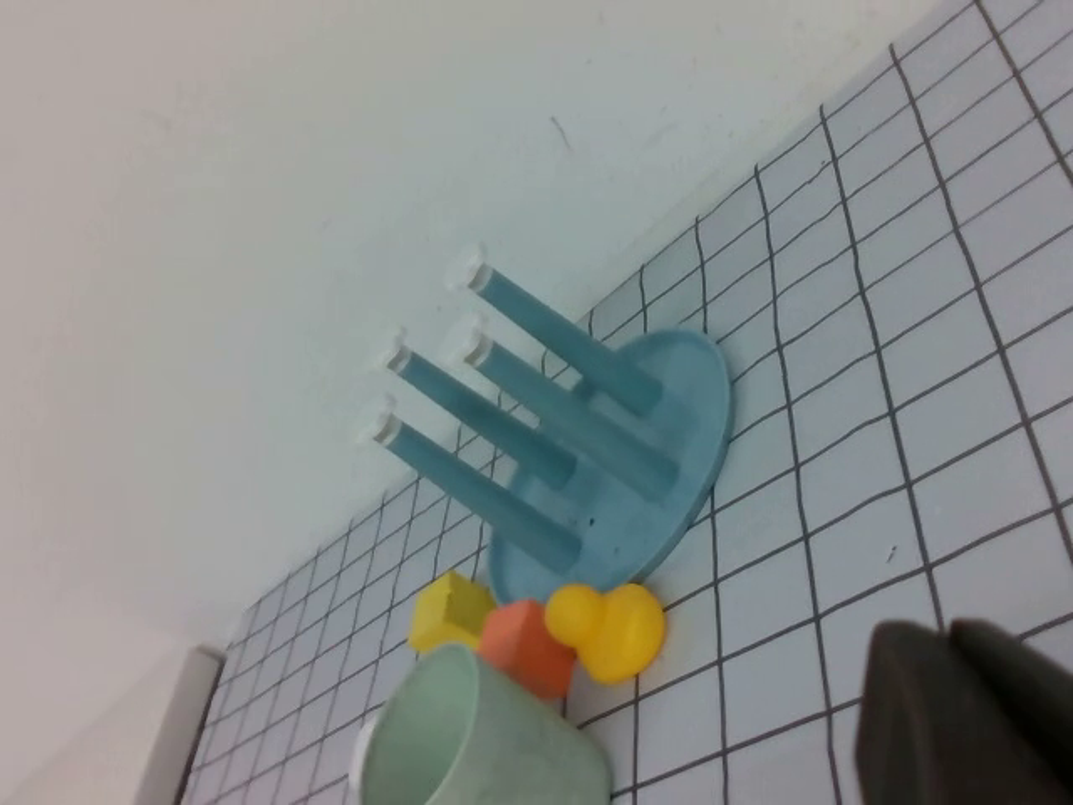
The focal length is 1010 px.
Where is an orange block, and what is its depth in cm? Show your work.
Position in the image: (520, 646)
Edges: (488, 614), (570, 672)
Size in the image = sqrt((570 - 488)^2 + (672 - 614)^2) = 100 px
Actual size: about 5.1 cm
Distance from the camera = focal length * actual size / size in the image = 1010 * 5.1 / 100 = 51.5 cm
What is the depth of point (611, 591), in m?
0.48
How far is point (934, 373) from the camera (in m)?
0.42
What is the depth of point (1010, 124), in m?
0.47
